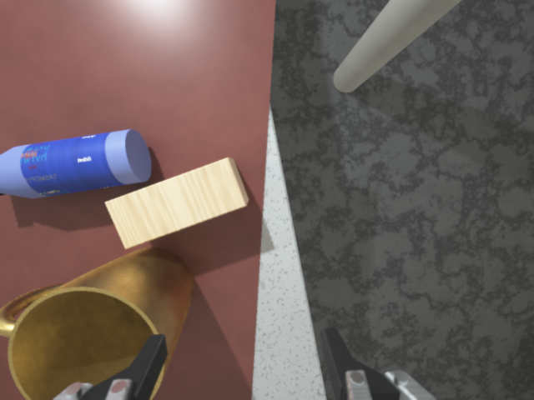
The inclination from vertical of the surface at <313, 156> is 90°.
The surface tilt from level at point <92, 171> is 23°.
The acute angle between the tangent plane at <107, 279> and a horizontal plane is 88°.
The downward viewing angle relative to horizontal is 83°.
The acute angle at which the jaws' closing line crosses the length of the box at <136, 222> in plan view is 18°.
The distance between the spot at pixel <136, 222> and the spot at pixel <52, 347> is 10 centimetres.
